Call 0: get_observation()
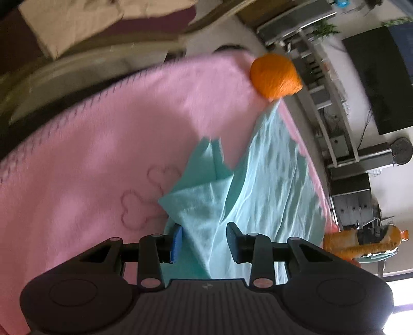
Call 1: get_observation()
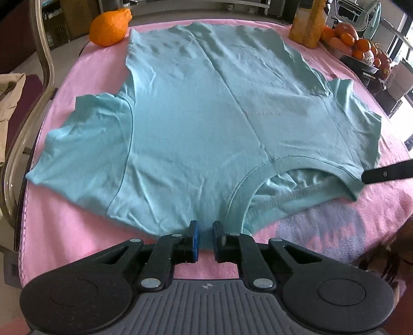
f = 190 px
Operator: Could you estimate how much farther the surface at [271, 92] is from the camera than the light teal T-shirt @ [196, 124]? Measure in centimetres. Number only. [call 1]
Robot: 4.0
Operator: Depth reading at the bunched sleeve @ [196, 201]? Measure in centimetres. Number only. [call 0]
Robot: 16.2
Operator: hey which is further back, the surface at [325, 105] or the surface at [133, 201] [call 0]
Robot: surface at [325, 105]
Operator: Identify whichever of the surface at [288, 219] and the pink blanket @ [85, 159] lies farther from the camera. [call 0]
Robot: surface at [288, 219]
